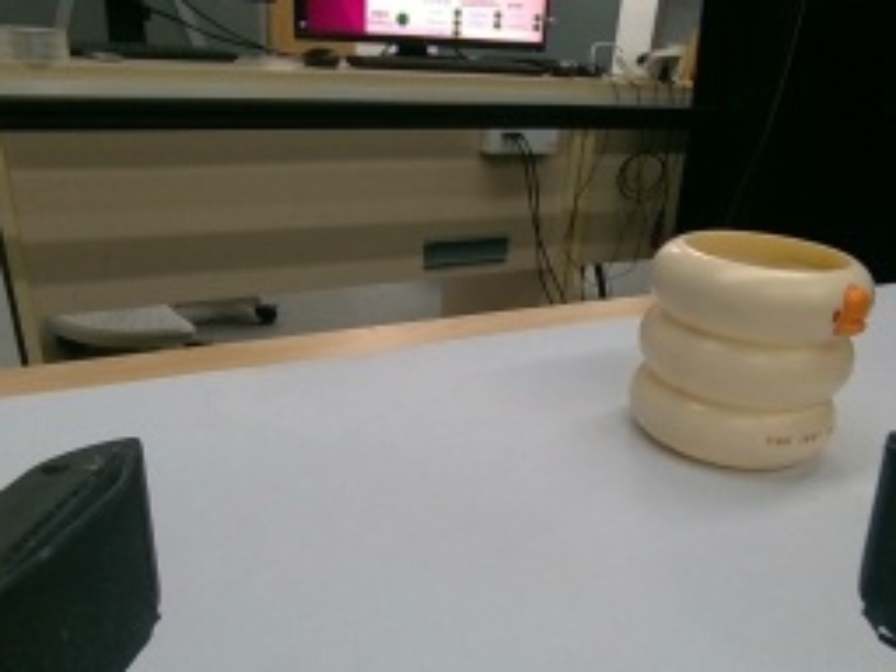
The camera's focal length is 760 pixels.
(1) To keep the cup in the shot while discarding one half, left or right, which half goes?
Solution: left
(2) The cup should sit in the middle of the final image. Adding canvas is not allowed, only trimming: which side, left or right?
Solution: left
